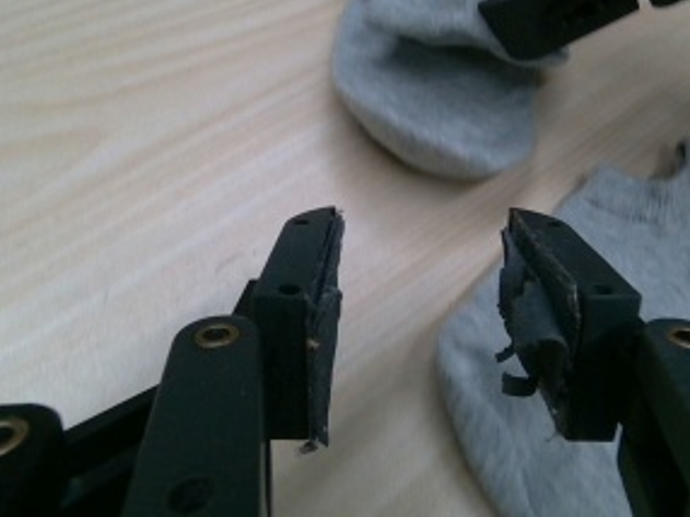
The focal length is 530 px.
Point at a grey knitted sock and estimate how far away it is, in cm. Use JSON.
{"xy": [433, 90], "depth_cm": 17.9}
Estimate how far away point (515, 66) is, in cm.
19.3
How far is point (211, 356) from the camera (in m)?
0.063
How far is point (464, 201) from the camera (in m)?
0.169
